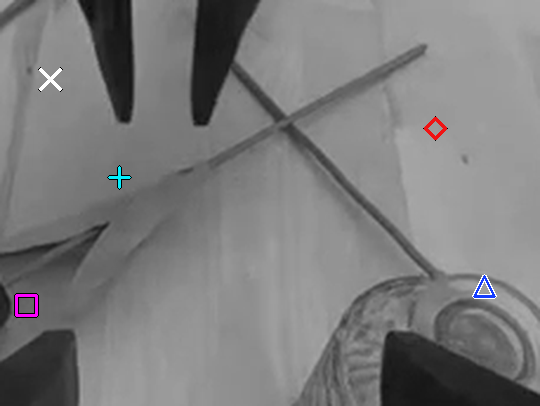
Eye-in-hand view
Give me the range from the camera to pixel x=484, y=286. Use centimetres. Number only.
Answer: 23.6
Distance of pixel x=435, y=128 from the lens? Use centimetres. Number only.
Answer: 41.8
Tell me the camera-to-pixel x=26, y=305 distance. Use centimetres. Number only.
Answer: 29.1
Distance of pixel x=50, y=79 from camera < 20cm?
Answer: No
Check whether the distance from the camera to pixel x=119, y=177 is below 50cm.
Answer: Yes
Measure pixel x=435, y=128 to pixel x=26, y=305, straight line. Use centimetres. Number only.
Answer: 23.4
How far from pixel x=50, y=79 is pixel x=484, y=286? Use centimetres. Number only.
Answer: 22.7
